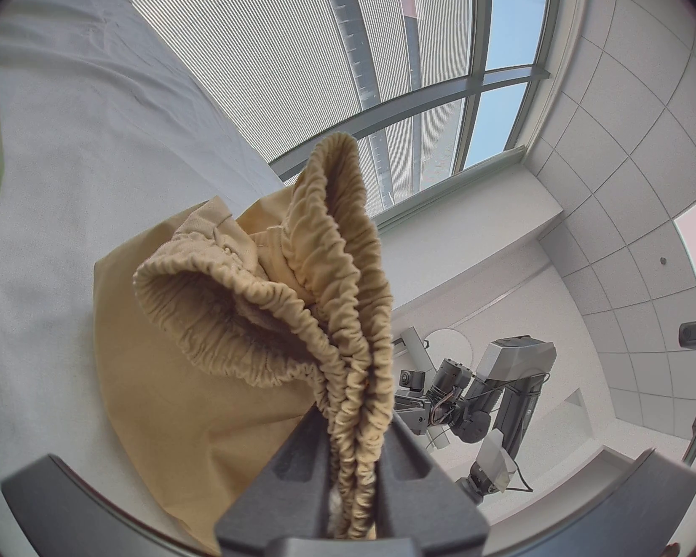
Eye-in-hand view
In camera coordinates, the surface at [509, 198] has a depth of 2.00 metres.
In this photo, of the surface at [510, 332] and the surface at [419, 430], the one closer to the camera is the surface at [419, 430].
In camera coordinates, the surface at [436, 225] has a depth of 2.10 metres.
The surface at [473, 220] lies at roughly 2.04 metres from the camera.
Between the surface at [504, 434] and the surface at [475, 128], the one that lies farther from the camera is the surface at [475, 128].
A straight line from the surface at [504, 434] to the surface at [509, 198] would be 2.52 metres long.
